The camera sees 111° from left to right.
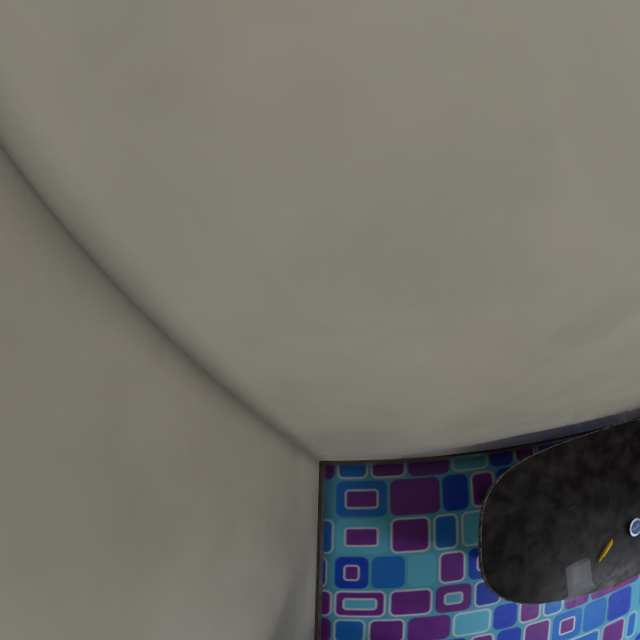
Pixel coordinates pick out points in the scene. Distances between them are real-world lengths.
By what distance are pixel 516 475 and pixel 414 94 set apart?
87.8cm

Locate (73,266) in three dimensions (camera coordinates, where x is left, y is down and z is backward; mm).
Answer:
(182, -39, -195)

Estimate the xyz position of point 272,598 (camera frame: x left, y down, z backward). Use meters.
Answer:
(0.095, 0.557, -0.492)

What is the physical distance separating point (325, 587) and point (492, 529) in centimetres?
66.1

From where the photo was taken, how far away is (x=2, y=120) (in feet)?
0.34

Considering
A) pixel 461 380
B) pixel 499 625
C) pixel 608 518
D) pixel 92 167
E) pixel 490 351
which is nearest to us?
pixel 92 167

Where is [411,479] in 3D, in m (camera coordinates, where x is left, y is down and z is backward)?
(-0.332, 0.579, -1.075)

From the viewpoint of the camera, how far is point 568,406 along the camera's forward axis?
0.57 meters

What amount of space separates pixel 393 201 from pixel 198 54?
12.7 centimetres

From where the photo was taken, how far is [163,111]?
125 millimetres

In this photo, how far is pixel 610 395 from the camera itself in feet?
1.74

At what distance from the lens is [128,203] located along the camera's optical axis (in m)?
0.17

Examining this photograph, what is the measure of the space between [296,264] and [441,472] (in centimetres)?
113.0

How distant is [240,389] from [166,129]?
1.225ft

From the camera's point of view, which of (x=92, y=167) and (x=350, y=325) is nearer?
(x=92, y=167)

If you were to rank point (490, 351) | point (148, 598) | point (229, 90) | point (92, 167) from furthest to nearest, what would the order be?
1. point (490, 351)
2. point (148, 598)
3. point (92, 167)
4. point (229, 90)

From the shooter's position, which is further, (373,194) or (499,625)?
(499,625)

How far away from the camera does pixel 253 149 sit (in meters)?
0.15

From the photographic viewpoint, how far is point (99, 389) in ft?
0.70

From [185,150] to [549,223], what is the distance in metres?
0.22

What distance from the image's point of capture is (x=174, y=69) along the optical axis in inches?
4.22

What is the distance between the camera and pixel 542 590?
49.3 cm

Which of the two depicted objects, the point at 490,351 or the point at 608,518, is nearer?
the point at 490,351
